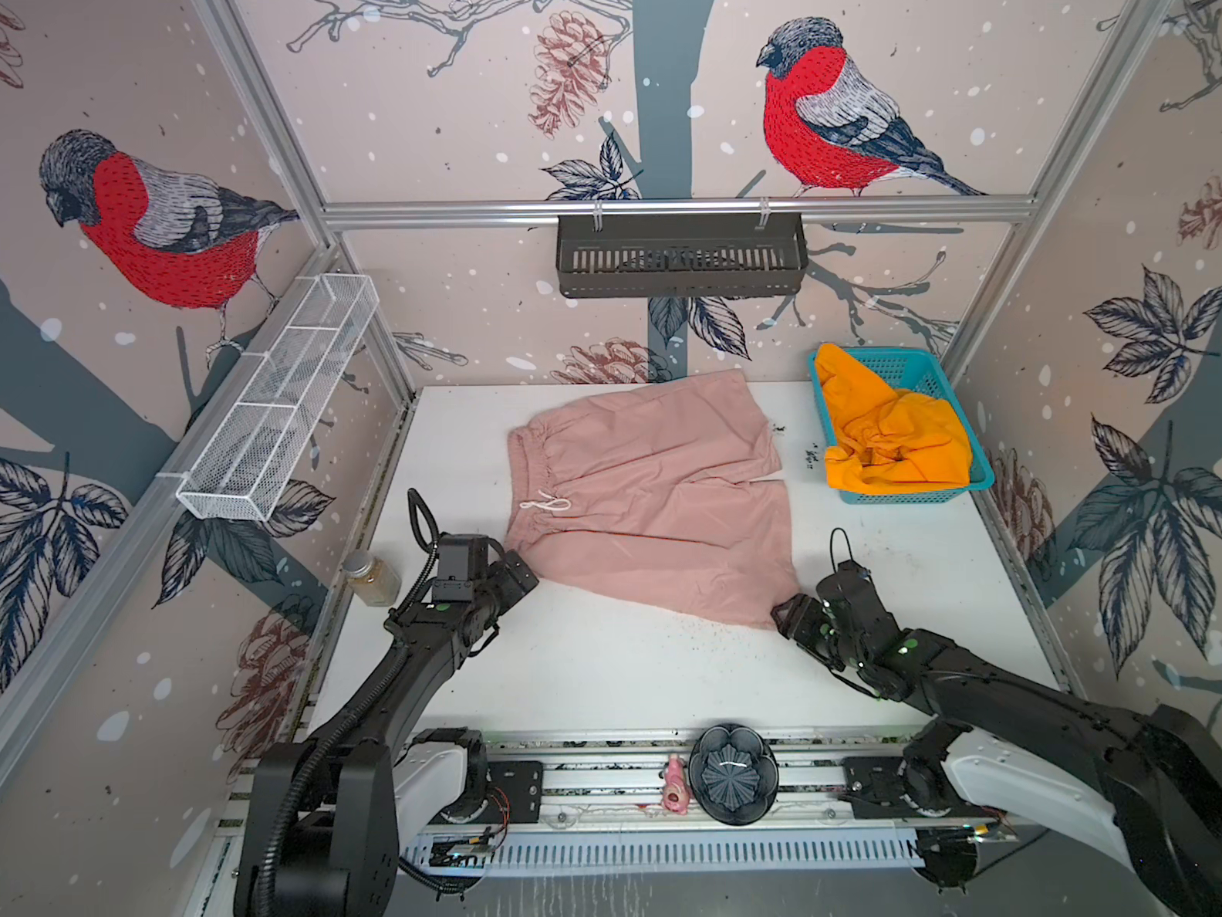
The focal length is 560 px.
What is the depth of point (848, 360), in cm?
114.4
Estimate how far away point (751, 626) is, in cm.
88.7
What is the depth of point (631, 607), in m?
0.903
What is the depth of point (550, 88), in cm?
83.1
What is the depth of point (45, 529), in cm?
53.4
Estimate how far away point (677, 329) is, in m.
1.167
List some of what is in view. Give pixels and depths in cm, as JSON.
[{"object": "small pink toy", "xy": [677, 791], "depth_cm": 71.3}, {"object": "horizontal aluminium frame bar", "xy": [555, 214], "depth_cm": 93.4}, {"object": "black round flower-shaped bowl", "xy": [733, 773], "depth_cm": 75.0}, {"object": "black hanging shelf basket", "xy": [761, 252], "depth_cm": 95.6}, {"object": "glass jar with lid", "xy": [366, 574], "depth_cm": 85.1}, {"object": "white wire mesh basket", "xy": [279, 389], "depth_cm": 80.2}]
